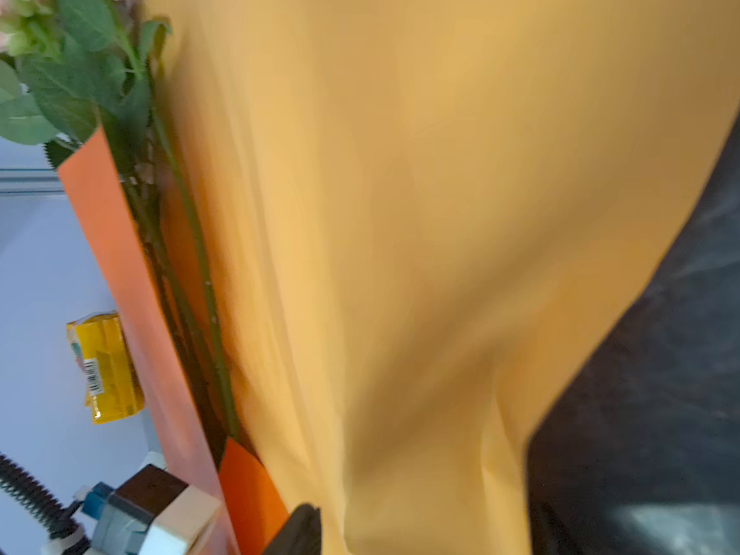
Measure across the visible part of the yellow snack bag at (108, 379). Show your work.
True span ≈ 13.8 cm
Edges: (88, 316), (120, 418)
Apparent span = √((120 − 88)² + (418 − 316)²) = 107 px
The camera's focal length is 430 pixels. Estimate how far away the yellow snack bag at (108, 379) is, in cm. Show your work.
Distance = focal length × true span / apparent span = 430 × 13.8 / 107 = 55.5 cm
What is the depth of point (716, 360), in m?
0.070
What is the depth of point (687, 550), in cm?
7.8
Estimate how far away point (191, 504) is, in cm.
21.8
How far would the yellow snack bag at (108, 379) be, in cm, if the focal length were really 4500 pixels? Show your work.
Distance = focal length × true span / apparent span = 4500 × 13.8 / 107 = 580.4 cm
